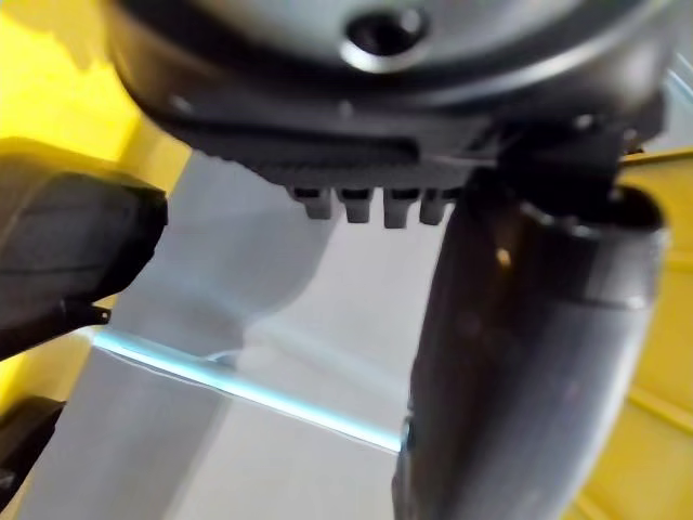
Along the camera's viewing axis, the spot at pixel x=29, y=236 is 21 cm out.
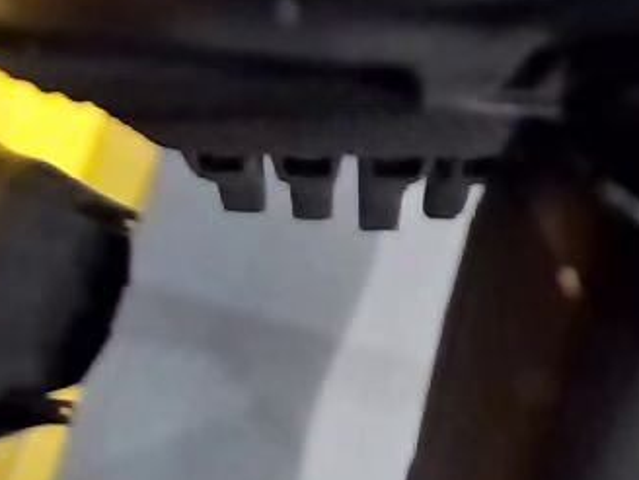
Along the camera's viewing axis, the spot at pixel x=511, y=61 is 5 cm out.
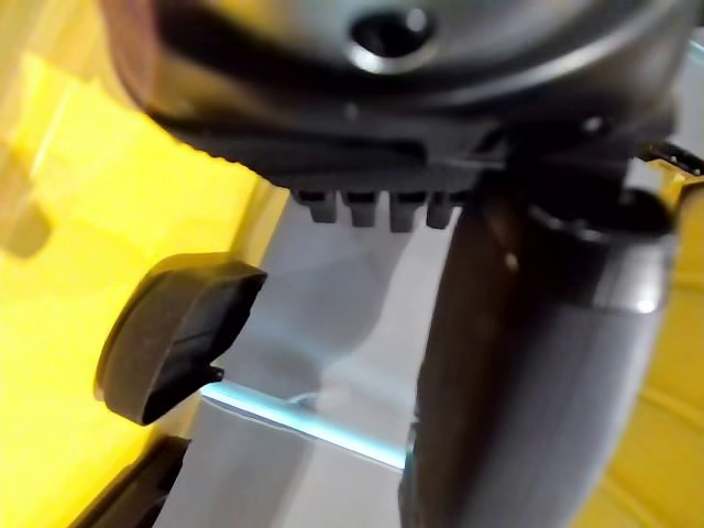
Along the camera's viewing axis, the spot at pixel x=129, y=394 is 24 cm out.
